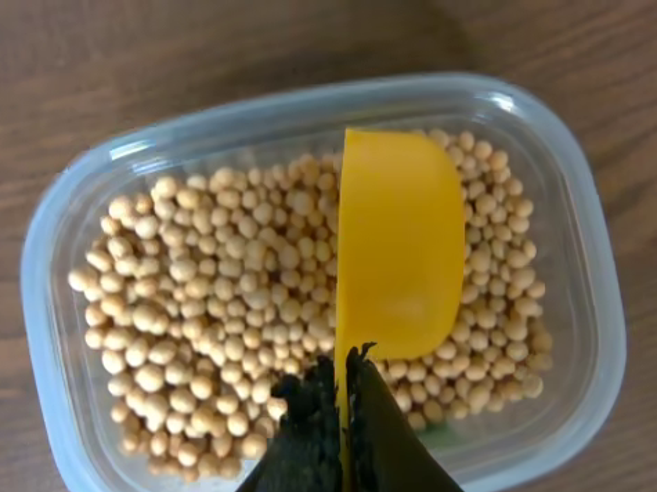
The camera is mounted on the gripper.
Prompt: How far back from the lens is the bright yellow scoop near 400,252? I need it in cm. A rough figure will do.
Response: By my estimate, the bright yellow scoop near 400,252 is 11 cm from the camera.

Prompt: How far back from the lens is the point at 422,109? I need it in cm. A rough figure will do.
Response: By my estimate, the point at 422,109 is 13 cm from the camera.

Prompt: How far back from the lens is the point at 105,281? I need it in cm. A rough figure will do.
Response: By my estimate, the point at 105,281 is 13 cm from the camera.

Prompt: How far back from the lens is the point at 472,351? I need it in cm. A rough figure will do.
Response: By my estimate, the point at 472,351 is 15 cm from the camera.

